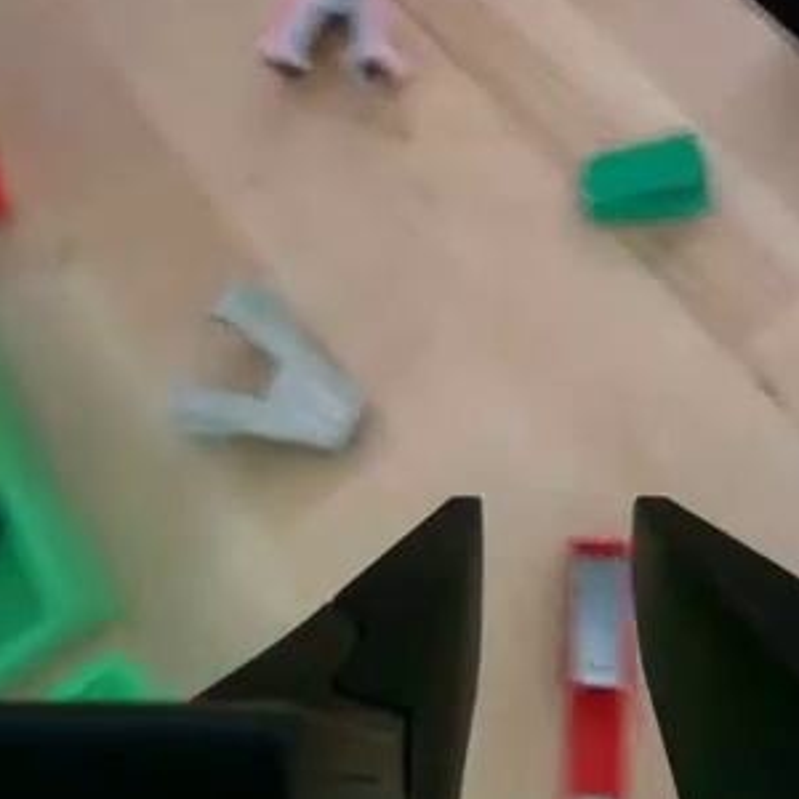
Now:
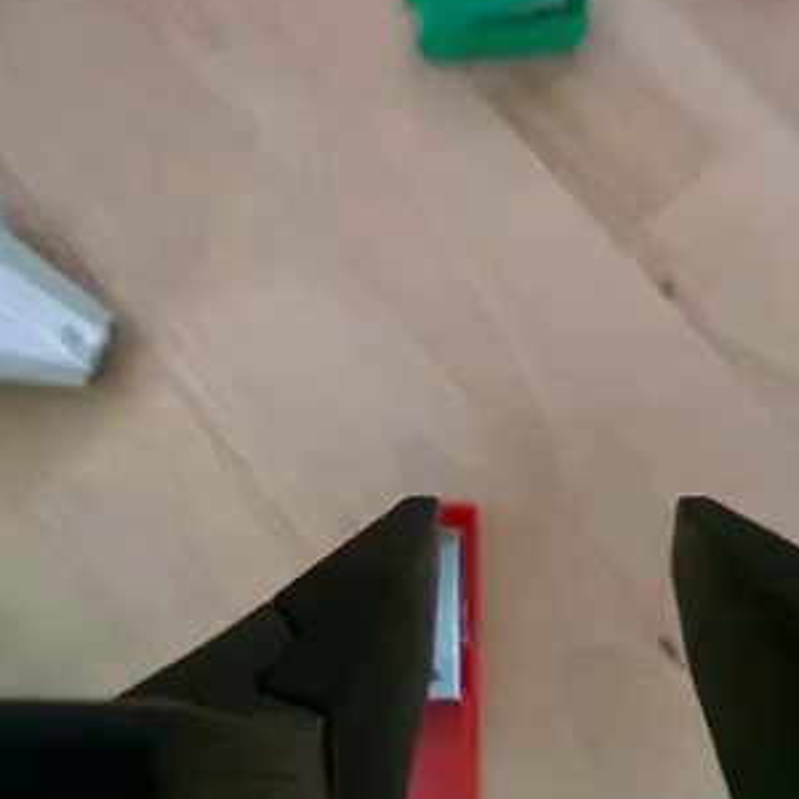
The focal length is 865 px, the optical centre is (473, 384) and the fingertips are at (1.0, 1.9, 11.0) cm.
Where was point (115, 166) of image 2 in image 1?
[361, 289]
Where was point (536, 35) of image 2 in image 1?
[669, 209]
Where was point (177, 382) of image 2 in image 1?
[401, 446]
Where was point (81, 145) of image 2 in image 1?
[336, 274]
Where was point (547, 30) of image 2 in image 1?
[678, 206]
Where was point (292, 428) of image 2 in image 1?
[484, 482]
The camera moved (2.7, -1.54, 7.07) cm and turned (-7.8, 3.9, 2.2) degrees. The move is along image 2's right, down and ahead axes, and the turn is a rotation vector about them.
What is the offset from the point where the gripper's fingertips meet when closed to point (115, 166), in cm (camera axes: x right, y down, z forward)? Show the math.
Match in image 1: (361, 289)
Lens distortion: small
Corrected for the turn = (361, 289) rotated by (7.8, -3.9, -2.2) degrees = (291, 171)
Parallax in x = 291 - 115 = 176 px
Pixels from centre = 291 - 473 = -182 px
Depth = (focal length * move right - pixels from centre * move ahead) / parallax = (865 * 2.7 - (-182) * 7.07) / 176 = (2335.5 - (-1286.74)) / 176 = 3622.24 / 176 = 20.6 cm
Right of the camera = (x - centre x) * depth / focal length = (115 - 473) * 20.6 / 865 = -8.5 cm
Down from the camera = (y - centre y) * depth / focal length = (166 - 384) * 20.6 / 865 = -5.2 cm
Offset = (right, down, depth) - fingertips = (-8.5, -5.2, 20.6) - (1.0, 1.9, 11.0) = (-9.5, -7.1, 9.6) cm
Between the fingers? no
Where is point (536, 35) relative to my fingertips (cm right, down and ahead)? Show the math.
Match in image 1: (669, 209)
Lens distortion: small
Corrected for the turn = (669, 209) rotated by (7.8, -3.9, -2.2) degrees = (605, 79)
Parallax in x = 605 - 536 = 69 px
Pixels from centre = 605 - 473 = 132 px
Depth = (focal length * move right - pixels from centre * move ahead) / parallax = (865 * 2.7 - 132 * 7.07) / 69 = (2335.5 - 933.24) / 69 = 1402.26 / 69 = 20.3 cm
Right of the camera = (x - centre x) * depth / focal length = (536 - 473) * 20.3 / 865 = 1.5 cm
Down from the camera = (y - centre y) * depth / focal length = (35 - 384) * 20.3 / 865 = -8.2 cm
Offset = (right, down, depth) - fingertips = (1.5, -8.2, 20.3) - (1.0, 1.9, 11.0) = (0.5, -10.1, 9.3) cm
Between the fingers? no
